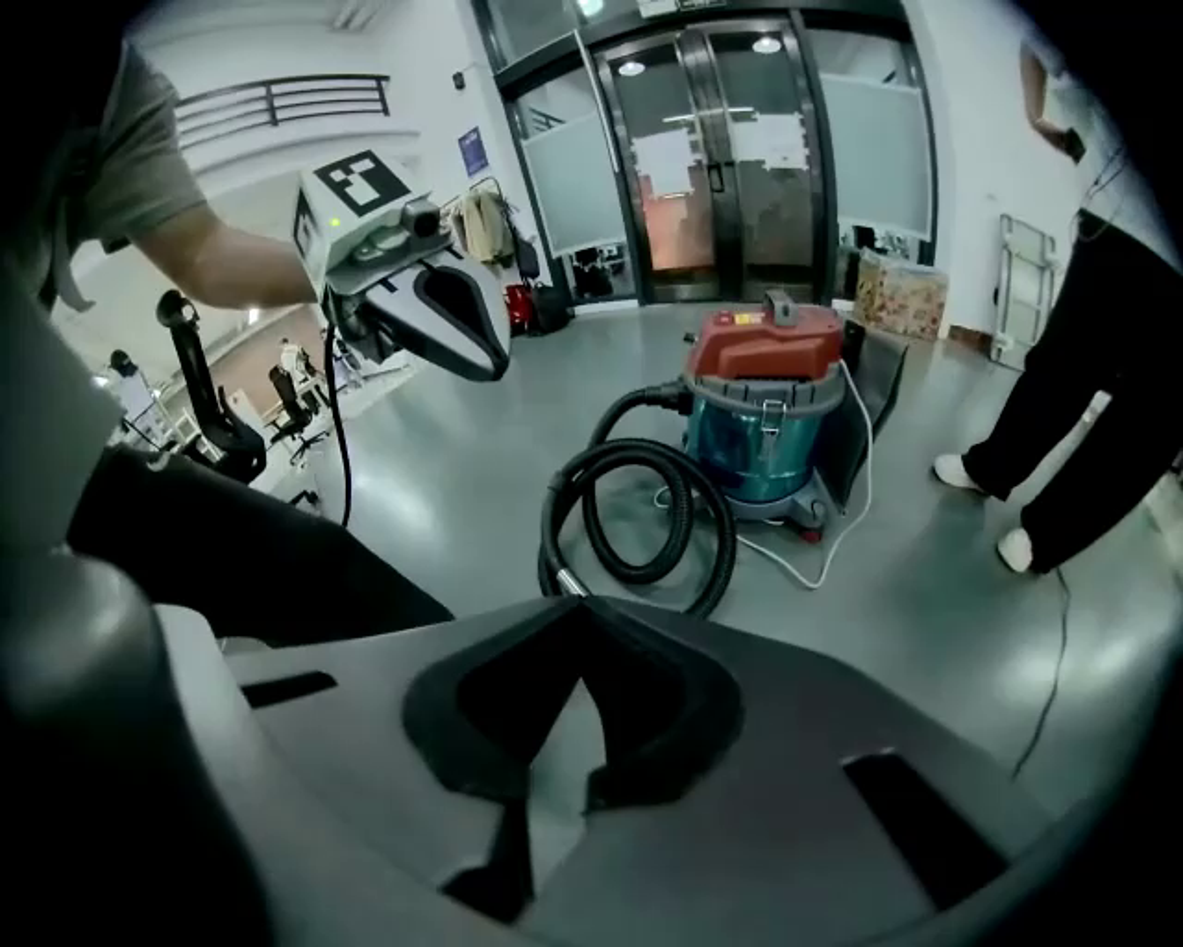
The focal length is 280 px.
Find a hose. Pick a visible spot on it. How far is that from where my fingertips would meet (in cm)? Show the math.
Where the fingertips would meet: at (565, 593), depth ≈ 10.7 cm
Hose: at (605, 455), depth ≈ 63.9 cm
Forward = object depth - fingertip depth = 63.9 - 10.7 = 53.2 cm
Right of the fingertips ≈ 5.8 cm
Down from the fingertips ≈ -6.6 cm
Straight-line distance = √(forward² + right² + down²) = √(53.2² + 5.8² + (-6.6)²) = 53.9 cm
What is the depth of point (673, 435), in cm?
93.8
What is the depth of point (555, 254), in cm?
261.3
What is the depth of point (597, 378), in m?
1.44
